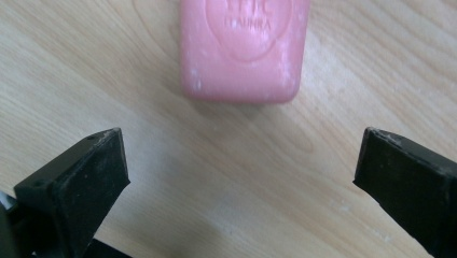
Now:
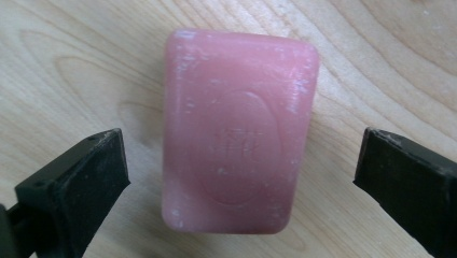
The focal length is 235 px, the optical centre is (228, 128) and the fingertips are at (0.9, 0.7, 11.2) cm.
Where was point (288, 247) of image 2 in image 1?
[296, 148]
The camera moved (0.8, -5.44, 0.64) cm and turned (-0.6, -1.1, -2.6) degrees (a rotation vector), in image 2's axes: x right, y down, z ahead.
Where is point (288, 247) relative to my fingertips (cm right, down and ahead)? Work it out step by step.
In image 1: (296, 148)
Lens distortion: small
Corrected for the turn = (296, 148) rotated by (0.6, 1.1, 2.6) degrees = (300, 149)
Disparity in y = 149 - 247 = -98 px
Pixels from centre = 149 - 128 = 21 px
Depth = (focal length * move down - pixels from centre * move ahead) / disparity = (235 * (-5.44) - 21 * 0.64) / (-98) = (-1278.4 - 13.44) / (-98) = -1291.84 / (-98) = 13.2 cm
Right of the camera = (x - centre x) * depth / focal length = (288 - 228) * 13.2 / 235 = 3.4 cm
Down from the camera = (y - centre y) * depth / focal length = (247 - 128) * 13.2 / 235 = 6.7 cm
From the fingertips = (right, down, depth) - fingertips = (3.4, 6.7, 13.2) - (0.9, 0.7, 11.2) = (2.5, 6.0, 2.0) cm
Between the fingers? no
